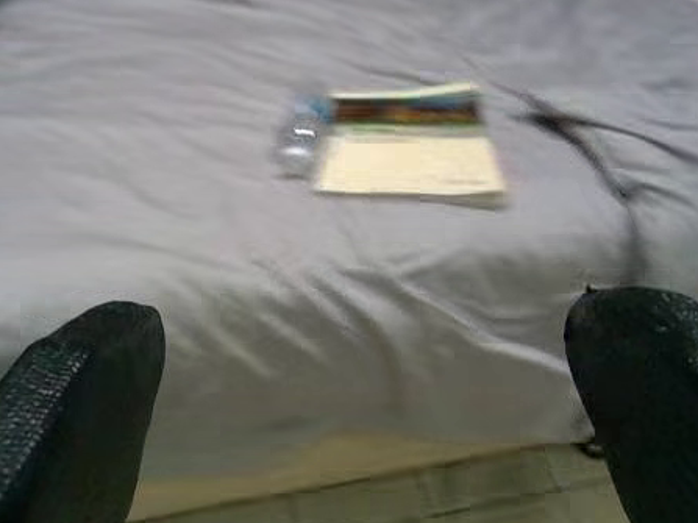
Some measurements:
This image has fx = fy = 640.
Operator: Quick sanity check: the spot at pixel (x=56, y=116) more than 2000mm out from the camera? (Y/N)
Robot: N
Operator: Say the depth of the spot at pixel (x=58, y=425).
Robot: 63mm
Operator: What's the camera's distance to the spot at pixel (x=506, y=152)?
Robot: 744mm
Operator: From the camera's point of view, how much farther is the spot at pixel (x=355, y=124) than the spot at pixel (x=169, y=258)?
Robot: 221mm
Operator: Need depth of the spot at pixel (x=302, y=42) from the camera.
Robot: 1030mm
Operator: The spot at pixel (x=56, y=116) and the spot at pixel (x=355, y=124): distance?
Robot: 389mm
